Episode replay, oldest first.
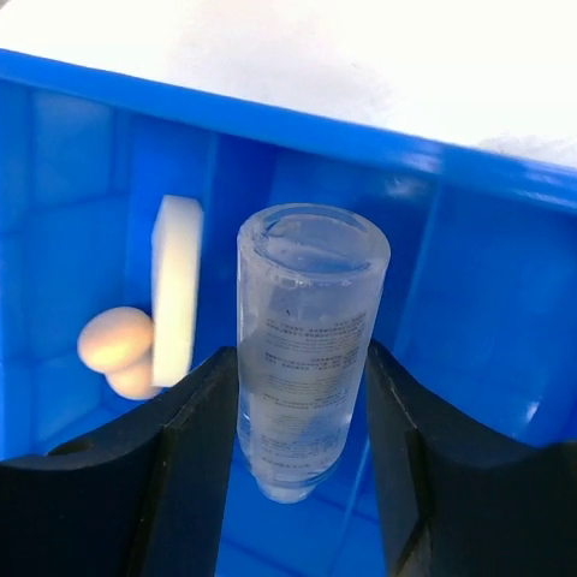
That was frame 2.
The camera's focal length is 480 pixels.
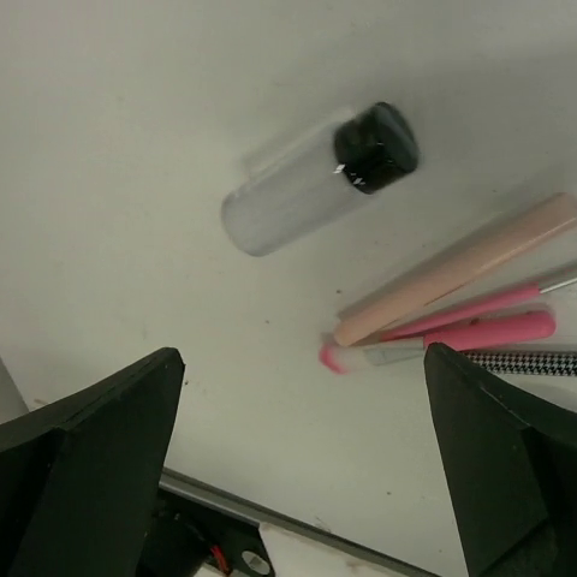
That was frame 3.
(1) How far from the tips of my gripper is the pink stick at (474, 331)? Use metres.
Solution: Around 0.099 m, I'd say.
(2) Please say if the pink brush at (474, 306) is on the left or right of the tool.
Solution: Pretty sure it's right.
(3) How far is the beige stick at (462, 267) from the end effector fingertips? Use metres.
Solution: I'd put it at 0.090 m.
